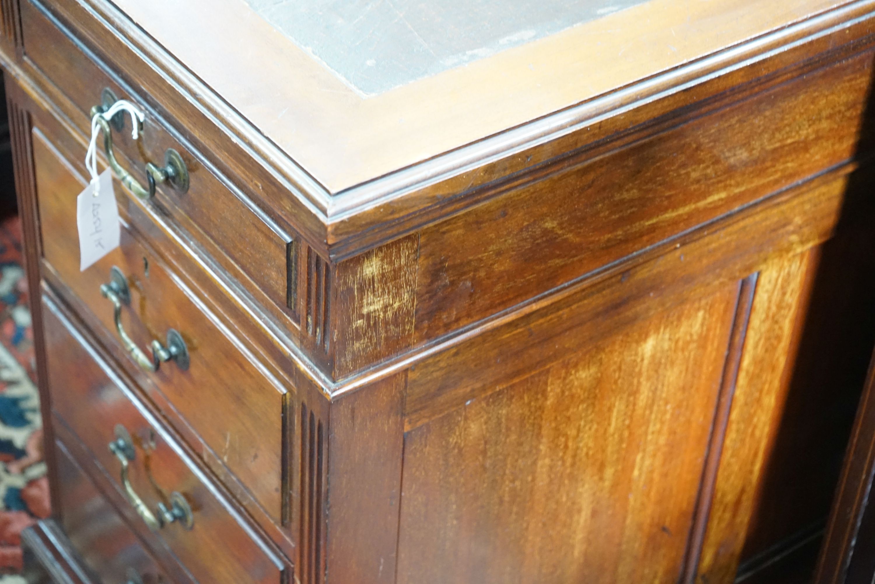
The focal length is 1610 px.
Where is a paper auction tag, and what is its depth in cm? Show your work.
Position in the image: (97, 220)
Endpoints: (92, 264), (103, 171)
Size in pixels = √((103 − 92)² + (264 − 171)²) = 94 px
Actual size ≈ 6.3 cm
Distance from the camera = focal length × actual size ÷ size in pixels = 1610 × 6.3 ÷ 94 = 107.9 cm
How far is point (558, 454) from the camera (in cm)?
110.4
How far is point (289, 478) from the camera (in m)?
1.008
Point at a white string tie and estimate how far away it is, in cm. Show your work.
Position in the image: (96, 132)
Endpoints: (88, 173), (129, 102)
Size in pixels = √((129 − 88)² + (173 − 102)²) = 82 px
Actual size ≈ 5.3 cm
Distance from the camera = focal length × actual size ÷ size in pixels = 1610 × 5.3 ÷ 82 = 104.1 cm
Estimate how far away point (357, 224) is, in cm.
87.1
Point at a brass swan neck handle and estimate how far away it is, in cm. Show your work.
Position in the image: (129, 344)
Endpoints: (105, 284), (183, 369)
Size in pixels = √((183 − 105)² + (369 − 284)²) = 115 px
Actual size ≈ 8.0 cm
Distance from the camera = focal length × actual size ÷ size in pixels = 1610 × 8.0 ÷ 115 = 112.0 cm
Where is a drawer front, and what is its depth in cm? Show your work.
Position in the image: (151, 314)
Endpoints: (36, 129), (281, 514)
Size in pixels = √((281 − 36)² + (514 − 129)²) = 456 px
Actual size ≈ 30.4 cm
Distance from the camera = focal length × actual size ÷ size in pixels = 1610 × 30.4 ÷ 456 = 107.3 cm
